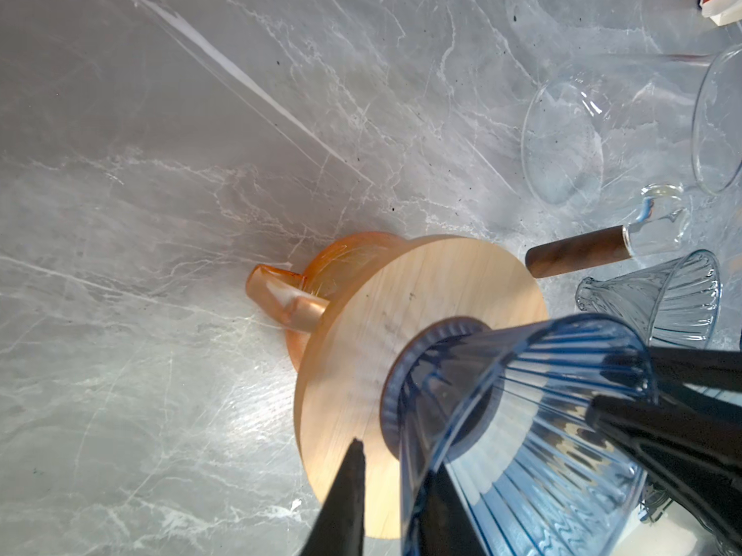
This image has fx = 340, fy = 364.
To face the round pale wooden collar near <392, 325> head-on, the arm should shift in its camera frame up.
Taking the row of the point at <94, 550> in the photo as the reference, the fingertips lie above it.
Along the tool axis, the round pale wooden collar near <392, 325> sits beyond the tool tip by 3.8 cm.
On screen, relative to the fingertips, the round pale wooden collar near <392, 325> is higher.
